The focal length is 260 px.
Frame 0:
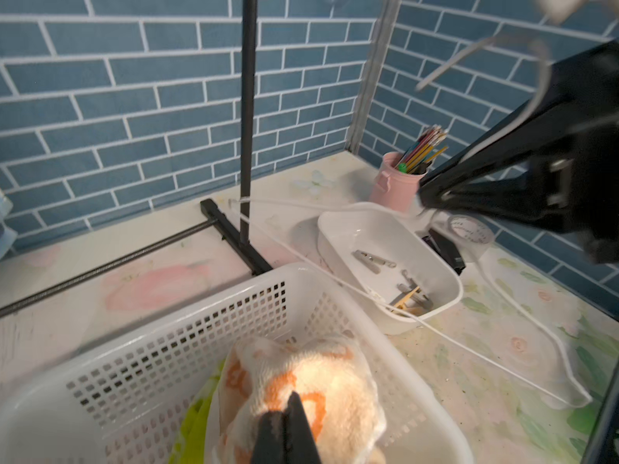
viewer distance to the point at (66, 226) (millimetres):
444
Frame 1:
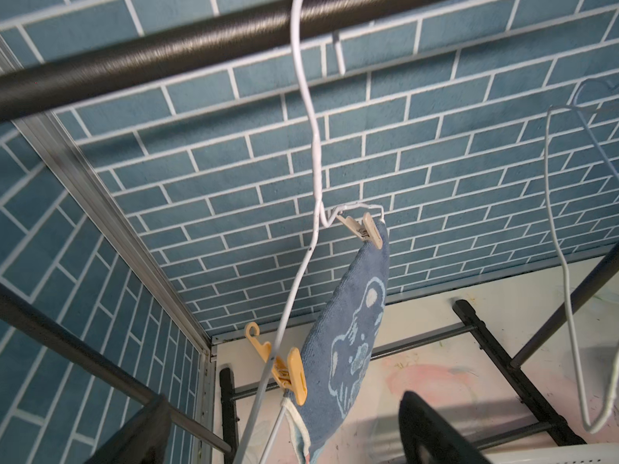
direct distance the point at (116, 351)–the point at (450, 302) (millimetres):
731
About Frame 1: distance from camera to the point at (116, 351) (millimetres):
393
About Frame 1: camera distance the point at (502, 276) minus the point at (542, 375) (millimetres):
180
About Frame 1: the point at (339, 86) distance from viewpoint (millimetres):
382
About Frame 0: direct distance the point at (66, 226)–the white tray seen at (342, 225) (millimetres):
527
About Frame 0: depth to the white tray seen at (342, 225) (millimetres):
545
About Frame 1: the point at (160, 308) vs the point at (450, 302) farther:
point at (450, 302)
